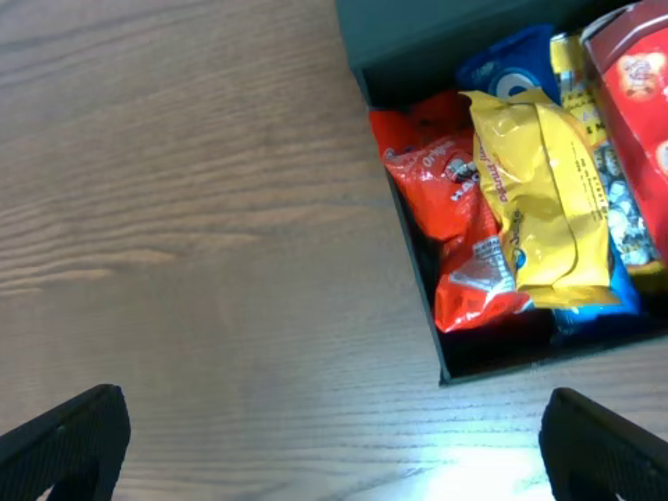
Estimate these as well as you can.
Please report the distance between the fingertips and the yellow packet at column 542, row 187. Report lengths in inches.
About 6.6 inches
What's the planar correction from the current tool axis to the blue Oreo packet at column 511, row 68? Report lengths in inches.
4.0 inches to the right, 2.1 inches up
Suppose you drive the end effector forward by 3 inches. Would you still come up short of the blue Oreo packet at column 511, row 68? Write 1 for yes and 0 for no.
1
